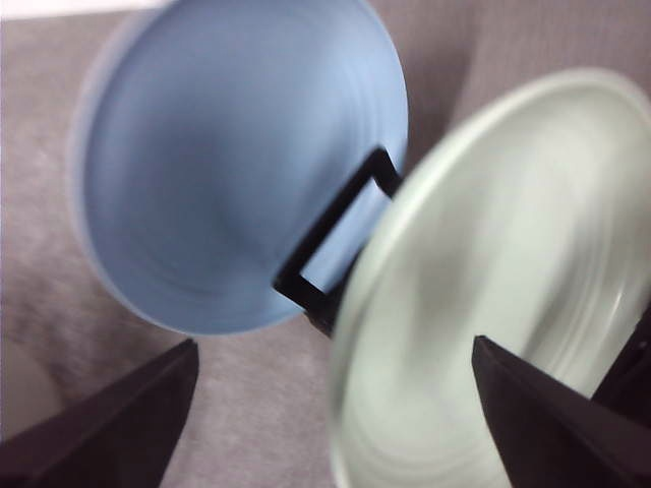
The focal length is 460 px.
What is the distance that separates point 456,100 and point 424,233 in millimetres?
239

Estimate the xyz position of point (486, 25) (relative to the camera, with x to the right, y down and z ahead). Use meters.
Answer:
(0.123, -0.175, 0.374)

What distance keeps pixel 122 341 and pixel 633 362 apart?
35.0cm

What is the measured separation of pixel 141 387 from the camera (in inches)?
3.75

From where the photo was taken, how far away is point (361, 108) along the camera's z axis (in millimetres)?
292

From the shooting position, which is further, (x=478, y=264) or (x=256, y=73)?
(x=256, y=73)

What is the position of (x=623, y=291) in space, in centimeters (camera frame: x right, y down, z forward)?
(13.8, 2.3, 22.1)

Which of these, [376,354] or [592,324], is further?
[592,324]

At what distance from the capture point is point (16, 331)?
405 mm

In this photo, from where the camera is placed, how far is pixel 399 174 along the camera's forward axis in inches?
11.97

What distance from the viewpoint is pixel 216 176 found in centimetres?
25.2

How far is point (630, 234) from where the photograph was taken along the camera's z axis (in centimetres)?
21.7

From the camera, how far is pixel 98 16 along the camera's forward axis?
54.5cm

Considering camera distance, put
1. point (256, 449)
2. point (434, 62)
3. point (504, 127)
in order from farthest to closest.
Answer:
point (434, 62) → point (256, 449) → point (504, 127)

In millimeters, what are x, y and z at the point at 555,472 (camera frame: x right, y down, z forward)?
(42, 43, 87)

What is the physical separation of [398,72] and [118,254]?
0.189m

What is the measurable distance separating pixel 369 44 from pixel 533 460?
0.232m

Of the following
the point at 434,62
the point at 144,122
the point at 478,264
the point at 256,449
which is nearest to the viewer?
the point at 478,264

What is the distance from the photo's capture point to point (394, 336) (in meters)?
0.161

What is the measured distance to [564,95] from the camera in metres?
0.148

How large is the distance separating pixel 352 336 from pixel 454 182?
0.061 metres

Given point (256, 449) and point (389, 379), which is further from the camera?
point (256, 449)

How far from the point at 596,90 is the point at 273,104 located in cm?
16.1
